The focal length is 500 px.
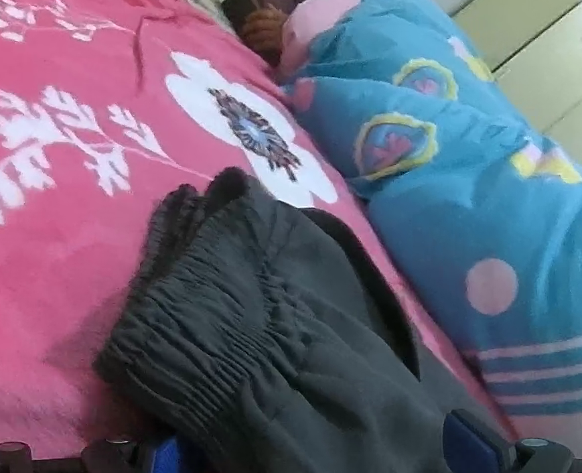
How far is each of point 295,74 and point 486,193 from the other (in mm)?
383

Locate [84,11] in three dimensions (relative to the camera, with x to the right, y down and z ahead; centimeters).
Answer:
(-17.3, -19.1, 36.4)

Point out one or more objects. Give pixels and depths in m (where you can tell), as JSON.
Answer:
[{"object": "rolled blue-and-pink quilt", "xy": [493, 208], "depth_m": 0.517}, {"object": "gathered elastic waistband", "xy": [191, 321], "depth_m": 0.141}, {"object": "pink floral blanket", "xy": [44, 141], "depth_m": 0.196}, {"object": "dark grey trousers", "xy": [286, 355]}]

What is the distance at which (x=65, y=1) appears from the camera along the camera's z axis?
34.5 cm

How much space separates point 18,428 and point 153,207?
0.487ft

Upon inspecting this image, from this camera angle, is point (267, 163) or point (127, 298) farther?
point (267, 163)

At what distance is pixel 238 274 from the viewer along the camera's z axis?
0.167 metres

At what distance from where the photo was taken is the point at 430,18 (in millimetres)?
864

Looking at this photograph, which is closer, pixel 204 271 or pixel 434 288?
pixel 204 271

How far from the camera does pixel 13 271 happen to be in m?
0.137

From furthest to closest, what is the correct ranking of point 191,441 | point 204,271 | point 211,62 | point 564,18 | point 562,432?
point 564,18 → point 211,62 → point 562,432 → point 204,271 → point 191,441

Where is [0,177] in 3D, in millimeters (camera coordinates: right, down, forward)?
(-105, -24, 159)

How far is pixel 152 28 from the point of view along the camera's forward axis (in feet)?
1.572

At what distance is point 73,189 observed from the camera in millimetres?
192

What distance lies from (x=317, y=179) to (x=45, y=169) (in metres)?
0.397

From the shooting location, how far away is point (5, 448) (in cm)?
8.4

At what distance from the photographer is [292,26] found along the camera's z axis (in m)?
0.797
